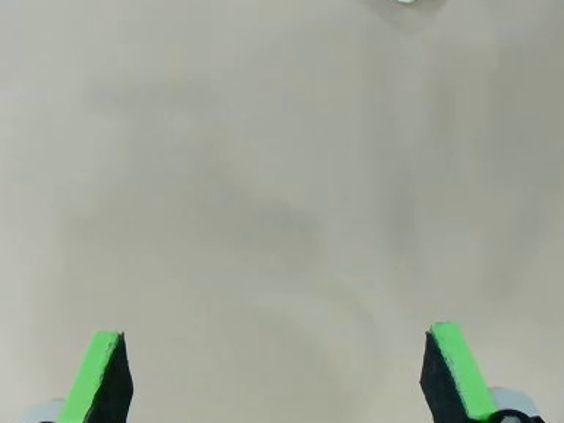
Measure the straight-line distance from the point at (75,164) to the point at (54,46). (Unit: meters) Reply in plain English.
~0.099 m
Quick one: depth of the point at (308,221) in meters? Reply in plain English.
0.337 m from the camera.
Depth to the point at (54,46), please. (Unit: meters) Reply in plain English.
Roughly 0.369 m.
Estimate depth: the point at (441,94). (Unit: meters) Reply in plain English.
That's 0.338 m.
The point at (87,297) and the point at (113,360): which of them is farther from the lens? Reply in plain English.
the point at (87,297)
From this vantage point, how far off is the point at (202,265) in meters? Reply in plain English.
0.341 m or so.
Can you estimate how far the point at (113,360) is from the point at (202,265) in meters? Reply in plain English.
I get 0.217 m.
